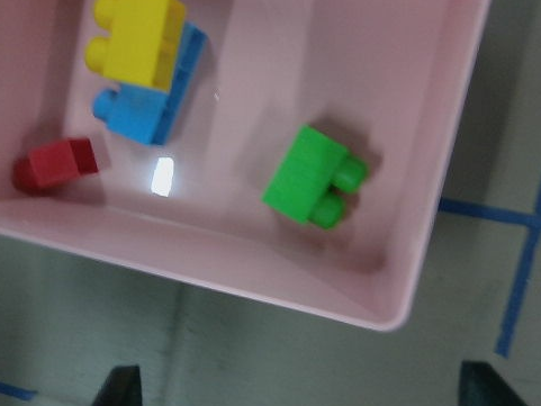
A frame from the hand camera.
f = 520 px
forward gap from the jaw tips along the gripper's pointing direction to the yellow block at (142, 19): 7.9 in
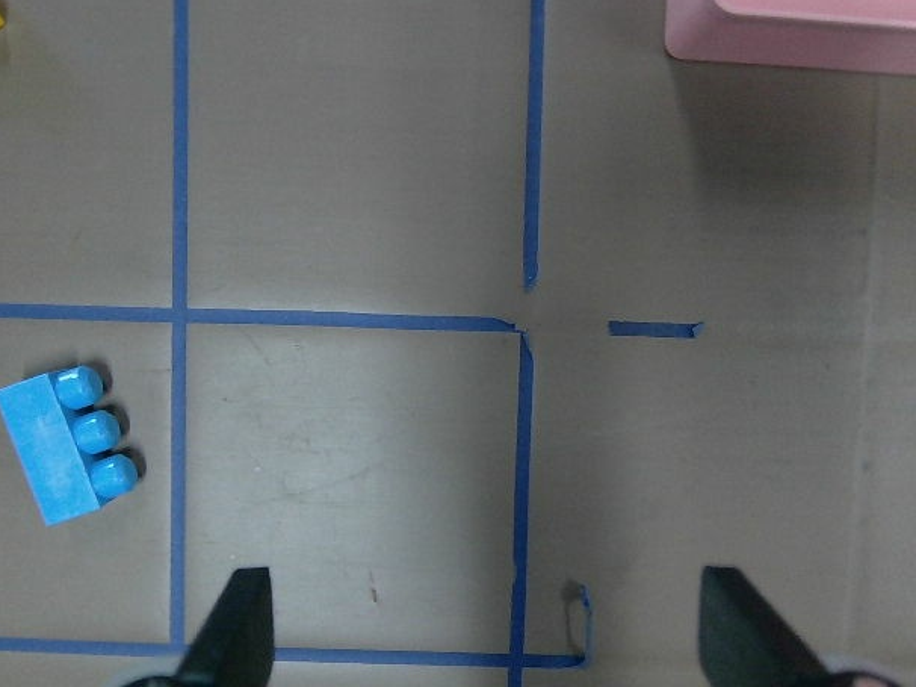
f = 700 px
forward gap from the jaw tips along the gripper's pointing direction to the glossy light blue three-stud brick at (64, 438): 11.5 in
